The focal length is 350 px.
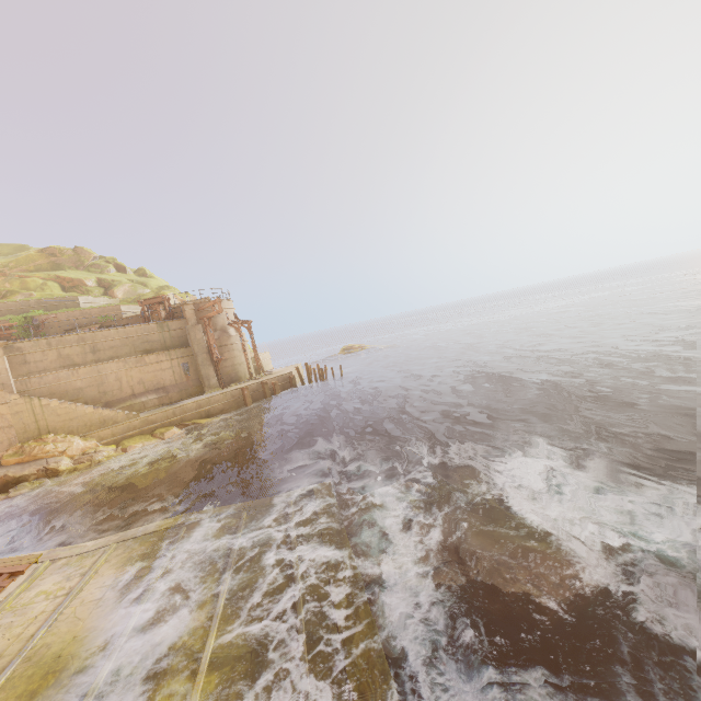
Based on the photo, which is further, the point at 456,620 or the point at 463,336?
the point at 463,336

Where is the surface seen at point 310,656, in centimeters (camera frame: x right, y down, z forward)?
(-58, 447, 512)

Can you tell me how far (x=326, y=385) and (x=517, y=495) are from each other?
22.1m

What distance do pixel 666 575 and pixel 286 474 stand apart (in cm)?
1140

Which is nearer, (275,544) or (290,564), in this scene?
(290,564)

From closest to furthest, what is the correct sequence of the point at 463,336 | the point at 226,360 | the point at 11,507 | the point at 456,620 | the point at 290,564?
the point at 456,620 → the point at 290,564 → the point at 11,507 → the point at 226,360 → the point at 463,336

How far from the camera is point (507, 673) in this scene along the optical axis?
4.93m

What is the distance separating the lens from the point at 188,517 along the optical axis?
32.5 feet

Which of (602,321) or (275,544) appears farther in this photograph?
(602,321)

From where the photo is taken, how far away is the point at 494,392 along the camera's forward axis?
63.2 feet

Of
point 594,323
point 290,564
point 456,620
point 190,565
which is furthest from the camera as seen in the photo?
point 594,323

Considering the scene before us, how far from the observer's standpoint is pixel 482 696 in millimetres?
4746

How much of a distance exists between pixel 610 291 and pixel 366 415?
8066cm

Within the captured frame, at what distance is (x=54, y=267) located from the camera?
36.8 metres

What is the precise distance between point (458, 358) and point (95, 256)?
1626 inches

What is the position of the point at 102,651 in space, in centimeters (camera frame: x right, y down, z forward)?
(-413, 501, 584)

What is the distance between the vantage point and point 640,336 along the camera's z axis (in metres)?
25.4

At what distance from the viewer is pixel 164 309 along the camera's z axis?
1017 inches

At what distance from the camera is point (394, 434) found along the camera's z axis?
16.0m

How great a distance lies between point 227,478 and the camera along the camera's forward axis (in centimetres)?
1494

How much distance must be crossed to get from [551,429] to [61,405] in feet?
78.1

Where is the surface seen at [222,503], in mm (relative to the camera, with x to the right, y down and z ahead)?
(-4628, 5541, 12711)

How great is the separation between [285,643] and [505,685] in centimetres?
319
